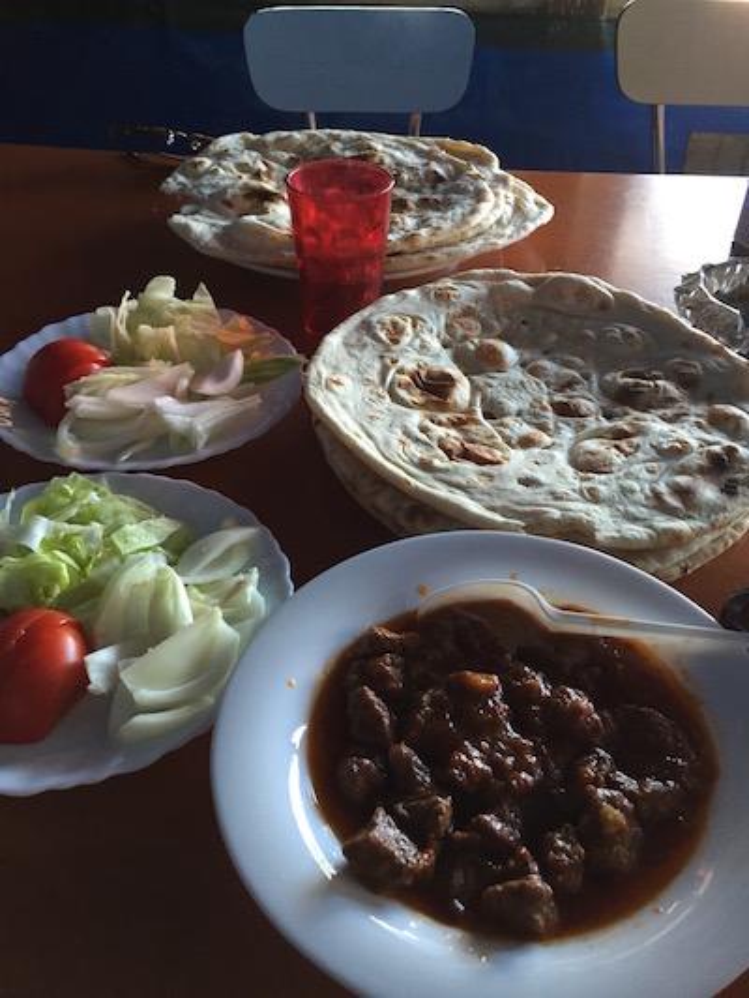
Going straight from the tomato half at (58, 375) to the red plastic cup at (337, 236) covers 22 cm.
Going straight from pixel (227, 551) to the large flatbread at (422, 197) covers 45 cm.
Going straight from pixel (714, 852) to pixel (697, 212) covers 69 cm.
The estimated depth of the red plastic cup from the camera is 93 cm.
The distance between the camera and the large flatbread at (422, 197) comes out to 108 cm.
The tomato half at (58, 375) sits 84 cm from the camera.
